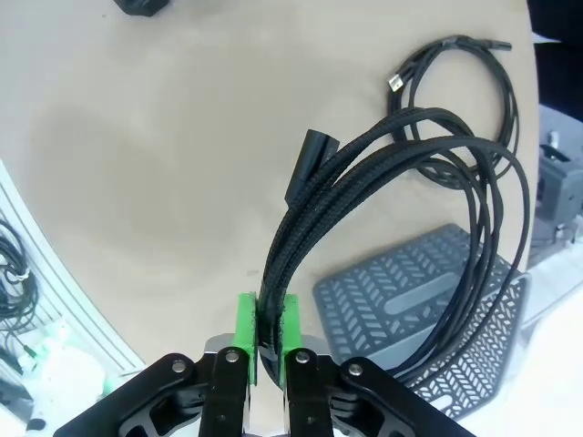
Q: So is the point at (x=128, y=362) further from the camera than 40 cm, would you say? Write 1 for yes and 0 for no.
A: 1
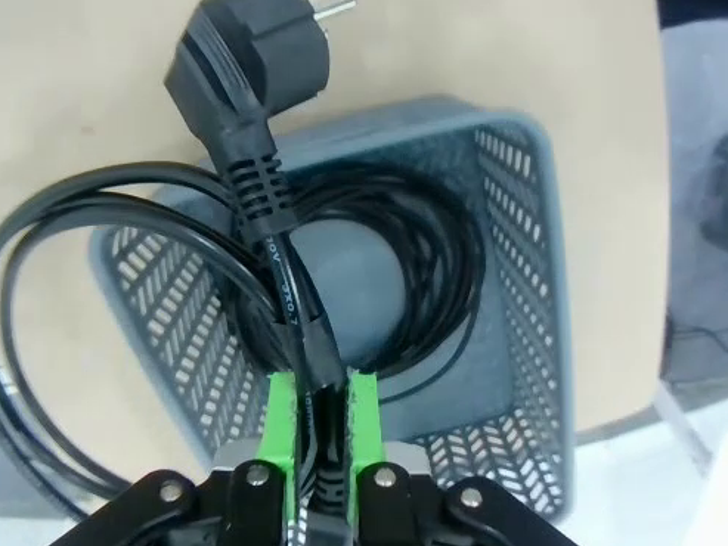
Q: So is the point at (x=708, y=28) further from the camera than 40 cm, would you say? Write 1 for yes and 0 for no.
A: 1
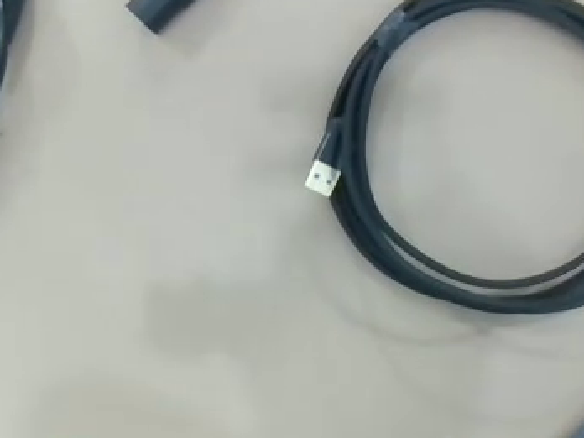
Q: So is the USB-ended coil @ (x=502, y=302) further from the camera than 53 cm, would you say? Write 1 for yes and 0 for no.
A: 0
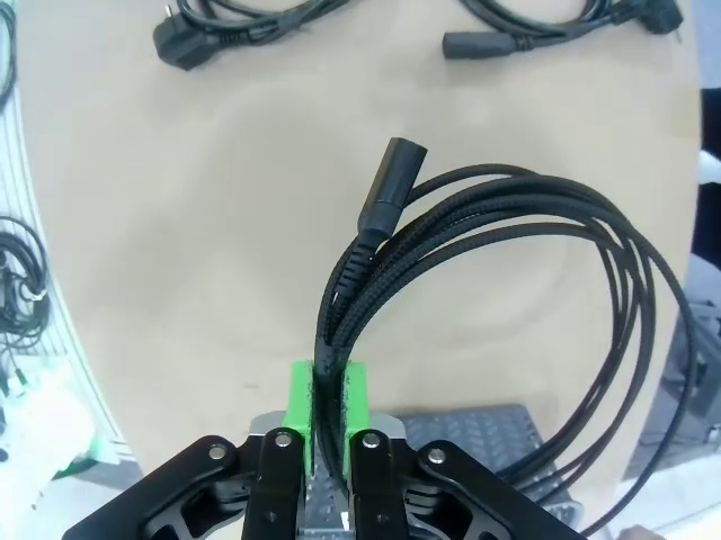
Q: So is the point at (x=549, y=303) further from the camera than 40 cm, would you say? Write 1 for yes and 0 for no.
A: 0
